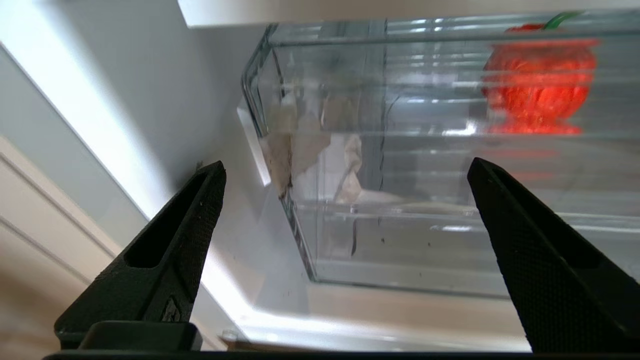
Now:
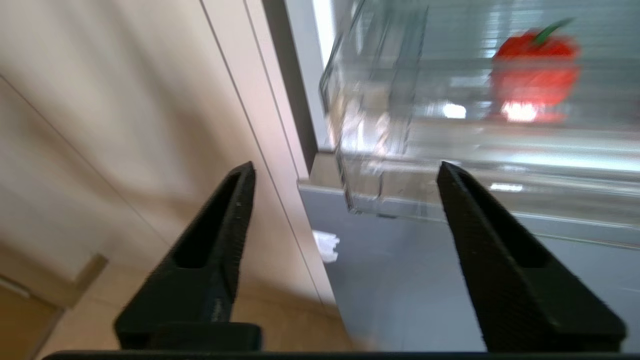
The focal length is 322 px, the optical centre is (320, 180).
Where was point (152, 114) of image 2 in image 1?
out of view
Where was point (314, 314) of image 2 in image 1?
out of view
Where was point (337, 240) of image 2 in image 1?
out of view
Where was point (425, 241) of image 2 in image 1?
out of view
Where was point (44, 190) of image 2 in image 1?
out of view
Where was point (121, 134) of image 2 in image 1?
out of view
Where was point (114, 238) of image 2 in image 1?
out of view
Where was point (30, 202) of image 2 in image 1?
out of view
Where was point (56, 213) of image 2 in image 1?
out of view
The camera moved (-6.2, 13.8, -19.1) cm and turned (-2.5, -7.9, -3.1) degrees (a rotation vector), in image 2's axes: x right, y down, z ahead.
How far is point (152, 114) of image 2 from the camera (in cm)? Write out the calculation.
In image 1: out of view, so can't triangulate
Estimated depth ≈ 50.6 cm
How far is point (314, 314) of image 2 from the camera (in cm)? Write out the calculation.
In image 1: out of view, so can't triangulate
Estimated depth ≈ 106.7 cm
